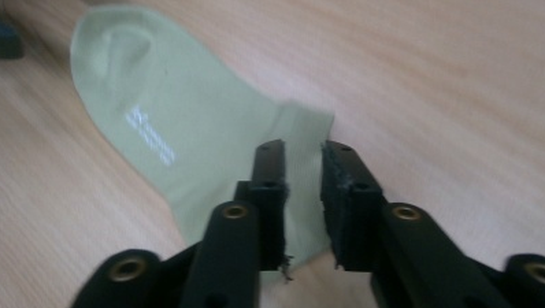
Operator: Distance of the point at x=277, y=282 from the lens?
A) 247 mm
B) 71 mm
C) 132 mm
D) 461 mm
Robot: C) 132 mm
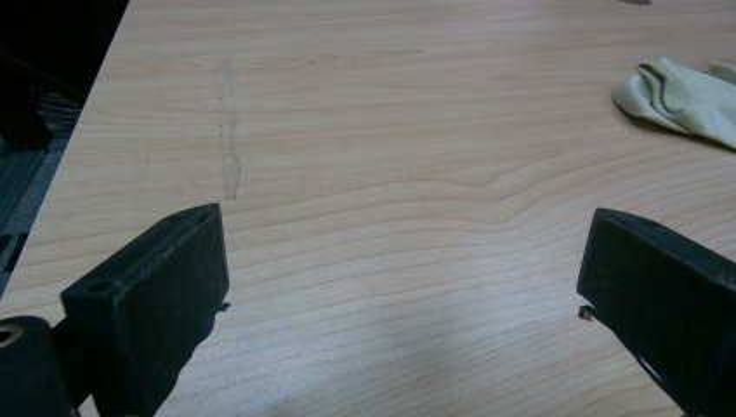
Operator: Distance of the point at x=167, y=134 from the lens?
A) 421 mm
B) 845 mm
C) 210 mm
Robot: C) 210 mm
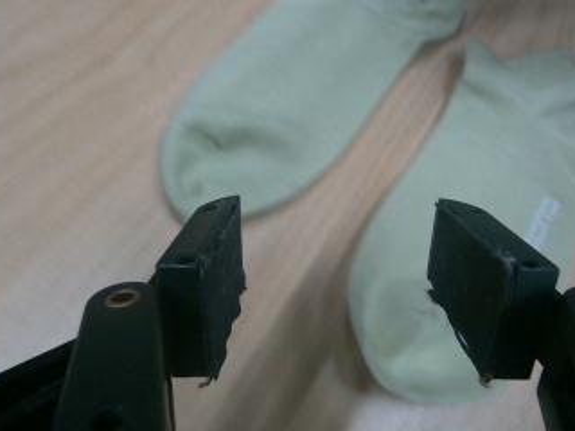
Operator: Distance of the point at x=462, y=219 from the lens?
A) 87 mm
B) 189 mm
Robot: A) 87 mm
